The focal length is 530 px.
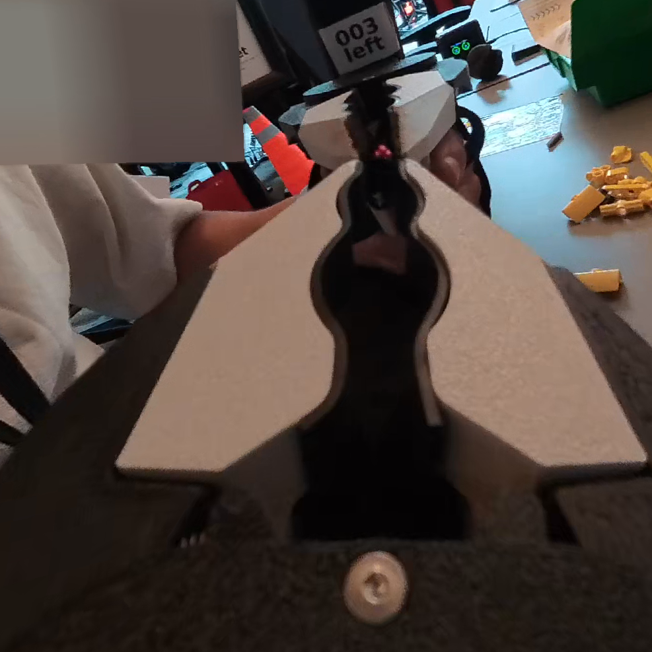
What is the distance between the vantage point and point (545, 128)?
0.451m

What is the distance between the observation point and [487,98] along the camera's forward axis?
2.018ft

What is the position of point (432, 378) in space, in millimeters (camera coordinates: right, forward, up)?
(16, 76, -6)

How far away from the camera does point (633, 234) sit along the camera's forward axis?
28.2 centimetres

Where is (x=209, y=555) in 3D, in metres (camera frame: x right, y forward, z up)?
(-0.010, 0.059, -0.021)

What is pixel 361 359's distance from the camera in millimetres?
282

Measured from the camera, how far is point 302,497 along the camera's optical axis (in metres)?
0.231

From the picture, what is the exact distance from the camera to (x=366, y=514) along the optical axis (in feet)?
0.690

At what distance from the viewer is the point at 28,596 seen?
0.207 feet

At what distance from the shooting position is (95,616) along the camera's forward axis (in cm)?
5.7

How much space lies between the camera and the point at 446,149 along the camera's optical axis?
19.9 centimetres
